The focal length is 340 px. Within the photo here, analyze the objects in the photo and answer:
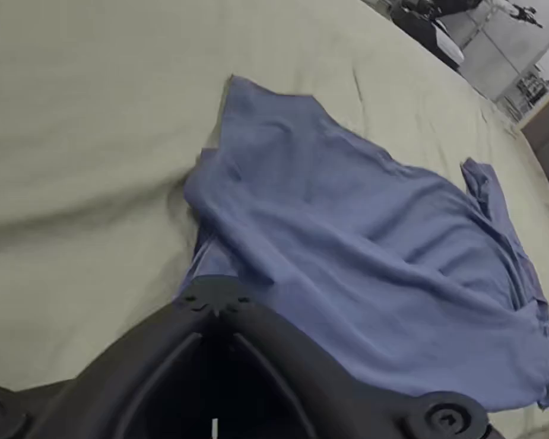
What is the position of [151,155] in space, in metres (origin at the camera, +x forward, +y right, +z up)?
(0.244, -0.094, 0.047)

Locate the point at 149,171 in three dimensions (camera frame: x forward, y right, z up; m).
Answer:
(0.238, -0.092, 0.034)

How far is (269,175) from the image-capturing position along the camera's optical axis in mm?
304

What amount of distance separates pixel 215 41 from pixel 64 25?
0.18 meters

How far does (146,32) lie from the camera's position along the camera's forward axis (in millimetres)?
309

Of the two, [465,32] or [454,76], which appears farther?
[465,32]

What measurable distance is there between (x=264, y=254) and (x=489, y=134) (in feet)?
3.13

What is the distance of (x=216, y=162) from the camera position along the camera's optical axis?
0.27 meters

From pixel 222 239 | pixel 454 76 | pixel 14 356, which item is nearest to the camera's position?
pixel 14 356

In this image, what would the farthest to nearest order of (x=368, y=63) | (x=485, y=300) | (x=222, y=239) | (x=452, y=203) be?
(x=368, y=63)
(x=452, y=203)
(x=485, y=300)
(x=222, y=239)

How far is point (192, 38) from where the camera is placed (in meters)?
0.35

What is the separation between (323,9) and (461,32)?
356.2cm

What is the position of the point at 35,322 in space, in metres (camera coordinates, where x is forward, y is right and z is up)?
(0.156, -0.129, -0.067)

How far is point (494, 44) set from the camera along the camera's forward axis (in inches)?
103.96

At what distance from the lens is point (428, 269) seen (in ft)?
1.13

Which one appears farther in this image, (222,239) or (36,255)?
(222,239)

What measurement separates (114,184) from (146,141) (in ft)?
0.16

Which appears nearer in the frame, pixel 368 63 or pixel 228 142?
pixel 228 142

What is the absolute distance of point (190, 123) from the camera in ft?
0.92

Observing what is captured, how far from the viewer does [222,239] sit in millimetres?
241

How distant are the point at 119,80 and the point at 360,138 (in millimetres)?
290

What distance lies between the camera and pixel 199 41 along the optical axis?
348 millimetres

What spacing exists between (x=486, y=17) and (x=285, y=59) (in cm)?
374.5
